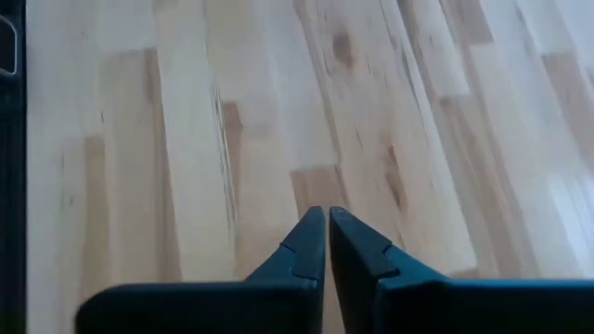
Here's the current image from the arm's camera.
Point (476, 39) is at a depth of 28.4 cm.
The segment joining point (211, 223) and point (476, 39) has a length of 29.1 cm.
Point (334, 77) has a depth from the camera of 25.7 cm.
The camera is separated from point (358, 204) by 23.4 cm.
The distance between the lens and point (488, 99) is 27.1 cm.
